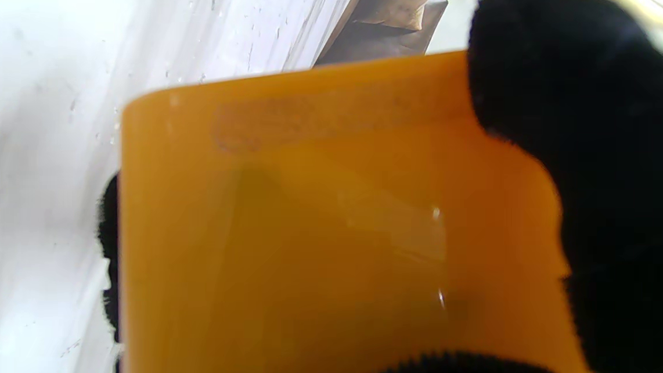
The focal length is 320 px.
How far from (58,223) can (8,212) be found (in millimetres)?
34

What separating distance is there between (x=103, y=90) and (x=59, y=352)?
20.5cm

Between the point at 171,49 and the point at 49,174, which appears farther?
the point at 171,49

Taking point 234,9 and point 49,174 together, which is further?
point 234,9

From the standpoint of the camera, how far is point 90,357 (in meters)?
0.285

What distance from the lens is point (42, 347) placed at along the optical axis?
218 mm

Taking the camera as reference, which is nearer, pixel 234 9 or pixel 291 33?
pixel 234 9

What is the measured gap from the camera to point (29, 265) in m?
0.181

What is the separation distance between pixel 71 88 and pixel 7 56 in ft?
0.111

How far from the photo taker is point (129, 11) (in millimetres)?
176

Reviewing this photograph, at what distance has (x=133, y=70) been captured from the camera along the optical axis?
0.197 m

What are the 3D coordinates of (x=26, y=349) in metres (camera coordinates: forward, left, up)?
(0.203, 0.200, -0.107)

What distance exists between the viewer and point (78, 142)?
0.179m

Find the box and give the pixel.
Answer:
(337, 247)

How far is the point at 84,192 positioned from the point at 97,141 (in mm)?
34

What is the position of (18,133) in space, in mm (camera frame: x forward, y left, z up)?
(146, 144, 24)

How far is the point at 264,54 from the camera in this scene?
1.256 feet

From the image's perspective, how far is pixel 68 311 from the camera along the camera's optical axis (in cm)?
23.0
